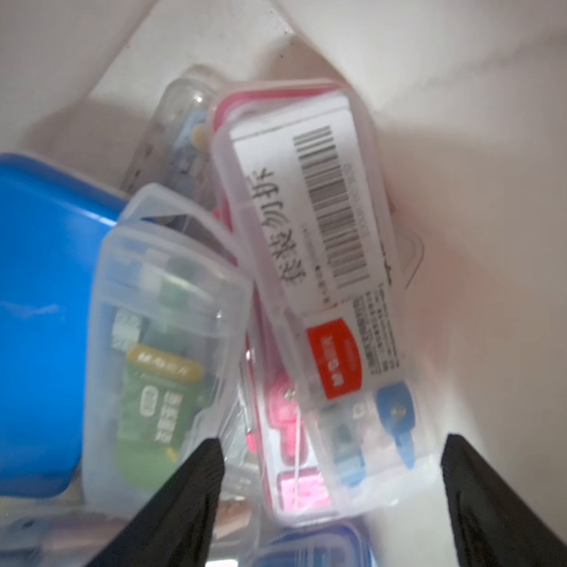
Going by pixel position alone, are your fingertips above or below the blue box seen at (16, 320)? Below
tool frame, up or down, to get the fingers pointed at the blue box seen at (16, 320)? Up
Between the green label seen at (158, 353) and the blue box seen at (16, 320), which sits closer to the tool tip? The green label
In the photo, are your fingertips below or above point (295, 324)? Below
